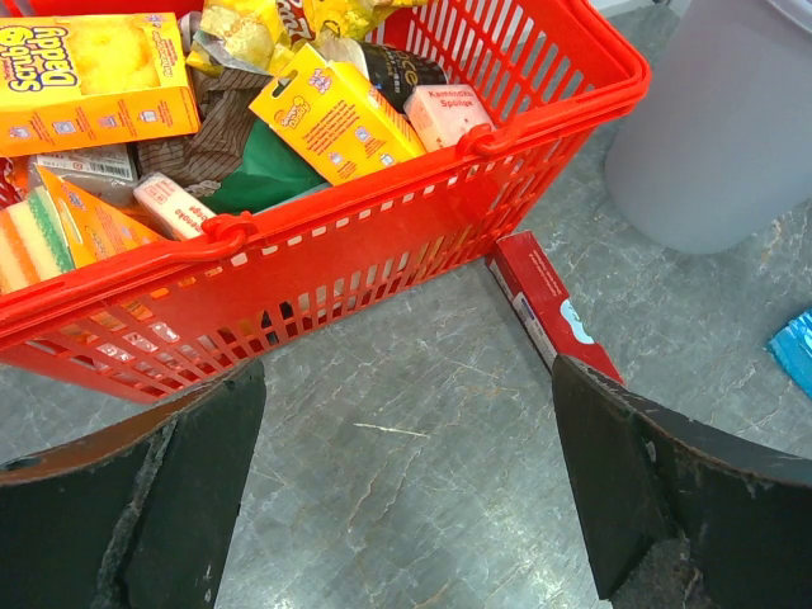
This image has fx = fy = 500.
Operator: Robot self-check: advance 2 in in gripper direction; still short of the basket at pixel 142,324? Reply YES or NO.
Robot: YES
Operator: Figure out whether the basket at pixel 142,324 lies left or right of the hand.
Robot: left
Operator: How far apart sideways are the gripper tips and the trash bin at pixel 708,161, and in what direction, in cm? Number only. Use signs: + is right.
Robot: 28.1
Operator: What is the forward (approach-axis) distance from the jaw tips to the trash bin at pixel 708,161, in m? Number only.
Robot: 0.321
